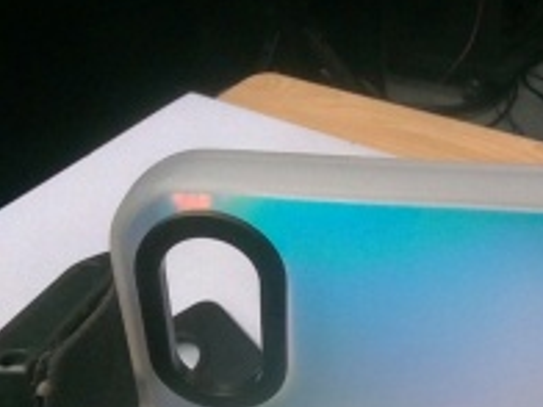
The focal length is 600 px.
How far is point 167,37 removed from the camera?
4.638 ft

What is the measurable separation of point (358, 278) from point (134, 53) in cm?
136.1

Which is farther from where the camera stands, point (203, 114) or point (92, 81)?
point (92, 81)

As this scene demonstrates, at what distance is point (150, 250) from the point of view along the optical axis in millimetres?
68

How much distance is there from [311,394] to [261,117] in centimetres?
48.7

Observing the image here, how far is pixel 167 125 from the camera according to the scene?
22.26 inches

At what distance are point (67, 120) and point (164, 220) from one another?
1272mm

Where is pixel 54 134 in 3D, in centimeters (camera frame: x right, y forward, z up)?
(-42.8, 124.4, 13.5)

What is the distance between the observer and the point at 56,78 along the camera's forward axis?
3.994ft

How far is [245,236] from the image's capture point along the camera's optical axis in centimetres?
6.5

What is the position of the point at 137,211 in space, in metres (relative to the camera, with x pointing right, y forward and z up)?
(-0.014, 0.066, -0.001)

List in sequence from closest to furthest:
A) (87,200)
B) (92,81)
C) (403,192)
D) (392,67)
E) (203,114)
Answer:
(403,192) < (87,200) < (203,114) < (92,81) < (392,67)

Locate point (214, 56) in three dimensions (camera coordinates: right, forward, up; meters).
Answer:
(-0.137, 1.545, 0.362)

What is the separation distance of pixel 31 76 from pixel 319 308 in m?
1.22

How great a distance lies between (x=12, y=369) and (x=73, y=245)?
39.9cm

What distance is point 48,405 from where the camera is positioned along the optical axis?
0.218ft

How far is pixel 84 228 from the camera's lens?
1.513 ft

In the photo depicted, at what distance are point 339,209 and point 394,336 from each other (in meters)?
0.02

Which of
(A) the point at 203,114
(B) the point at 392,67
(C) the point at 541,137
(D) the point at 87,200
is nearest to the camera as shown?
(D) the point at 87,200

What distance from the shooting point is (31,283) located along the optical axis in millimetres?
421

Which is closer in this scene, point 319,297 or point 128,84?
point 319,297

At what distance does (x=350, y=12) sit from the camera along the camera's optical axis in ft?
5.03

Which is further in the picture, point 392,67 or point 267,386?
point 392,67
